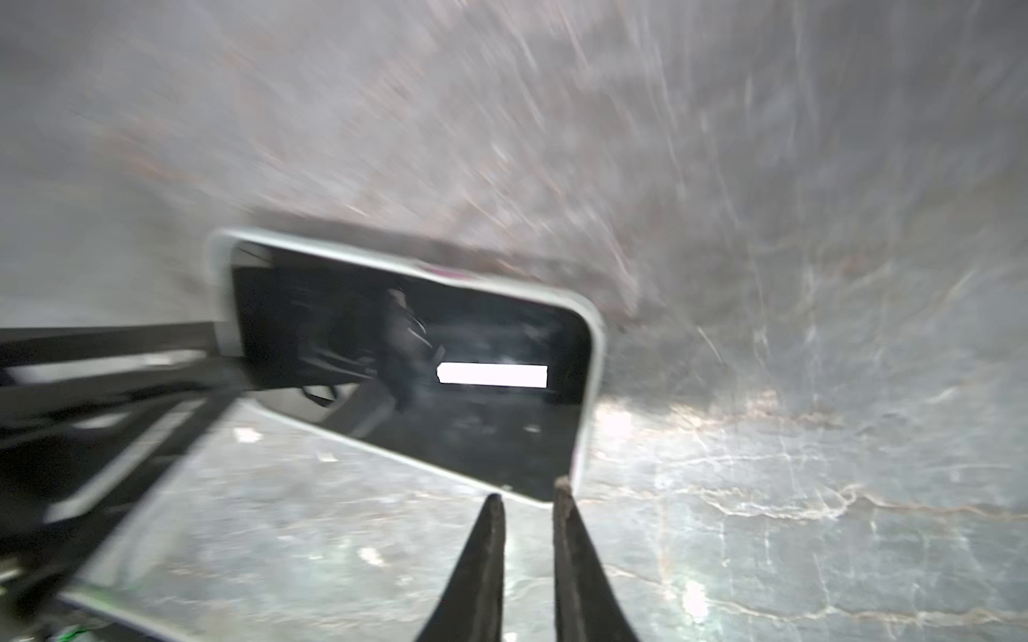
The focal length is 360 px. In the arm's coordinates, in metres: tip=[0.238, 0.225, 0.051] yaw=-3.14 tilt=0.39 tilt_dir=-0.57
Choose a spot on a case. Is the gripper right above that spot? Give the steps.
Case: pixel (440, 272)
Where the gripper would land: (559, 430)
Offset right in the picture ≈ -0.043 m
Offset up in the picture ≈ 0.051 m
Picture right, in the arm's axes = (cos(yaw), sin(yaw)) = (cos(-3.14), sin(-3.14)) = (-1.000, -0.002)
Picture up, in the arm's axes = (-sin(yaw), cos(yaw)) = (0.002, -1.000)
Move = offset right × picture right + offset up × picture up = -0.043 × (-1.000, -0.002) + 0.051 × (0.002, -1.000) = (0.043, -0.051) m
Target = tip + move = (0.238, 0.225) + (0.043, -0.051) = (0.281, 0.174) m
Length of the move = √(0.043² + (-0.051)²) = 0.067 m
Lined up (within 0.02 m)? 0.067 ≥ 0.02, so no
